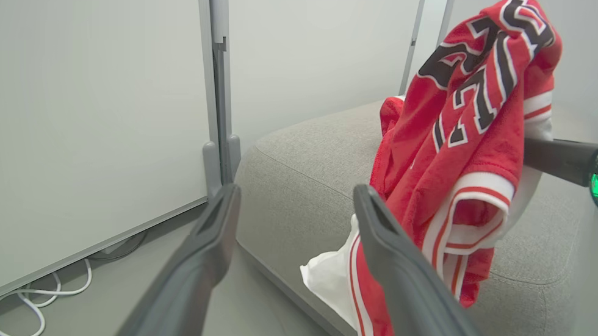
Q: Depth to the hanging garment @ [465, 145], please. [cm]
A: Approximately 16.5 centimetres
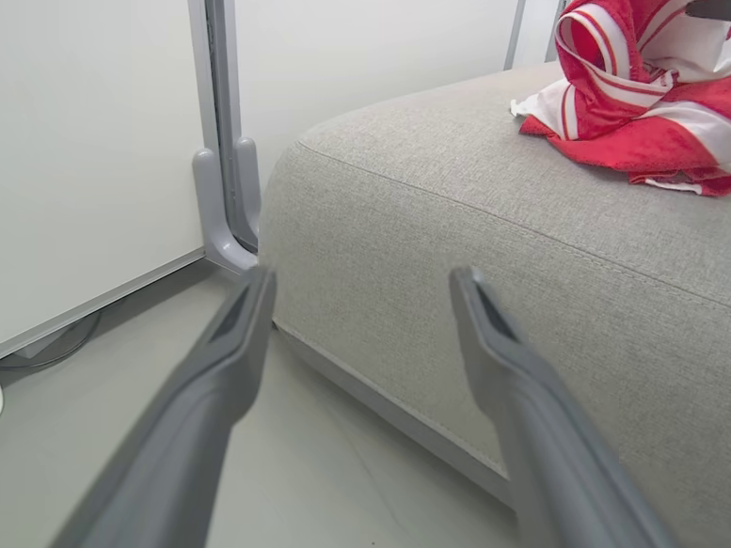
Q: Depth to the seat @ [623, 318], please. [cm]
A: Approximately 29.3 centimetres
